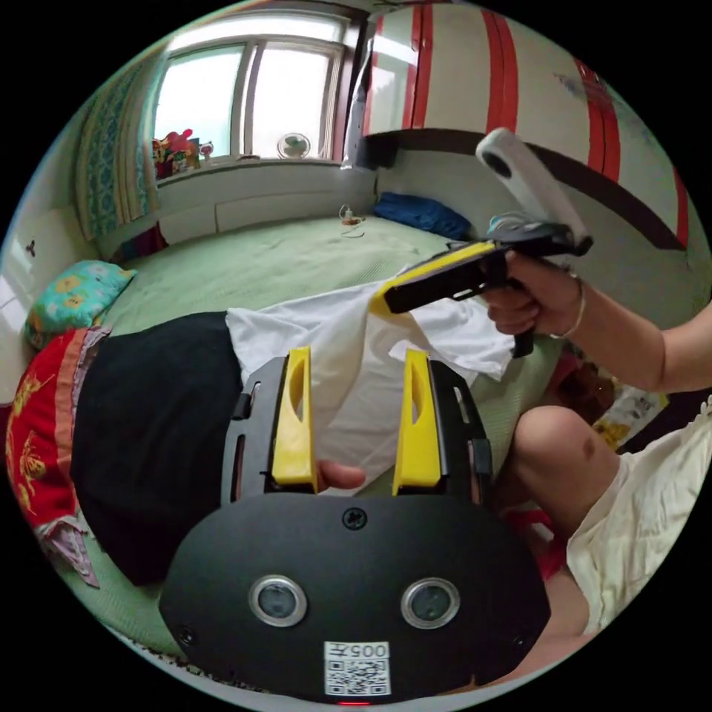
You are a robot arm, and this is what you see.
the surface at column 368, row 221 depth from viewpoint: 152 cm.
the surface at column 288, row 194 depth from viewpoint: 141 cm.
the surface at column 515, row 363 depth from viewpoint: 47 cm.
